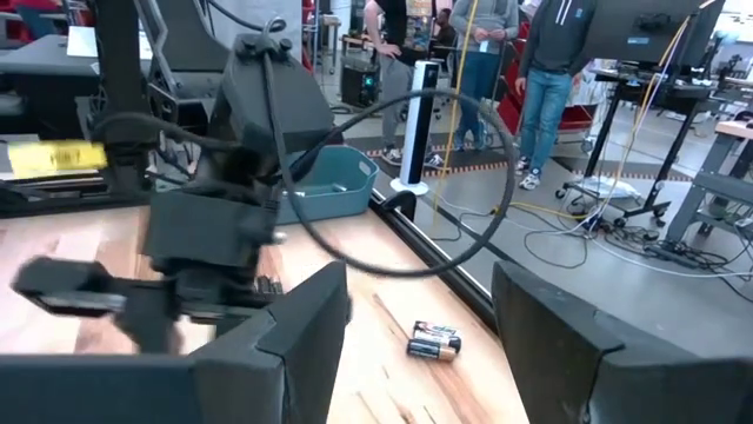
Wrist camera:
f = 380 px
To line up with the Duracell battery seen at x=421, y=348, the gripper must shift right.
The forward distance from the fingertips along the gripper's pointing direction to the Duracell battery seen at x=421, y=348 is 21.9 centimeters.
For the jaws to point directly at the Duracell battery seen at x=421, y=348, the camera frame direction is down.
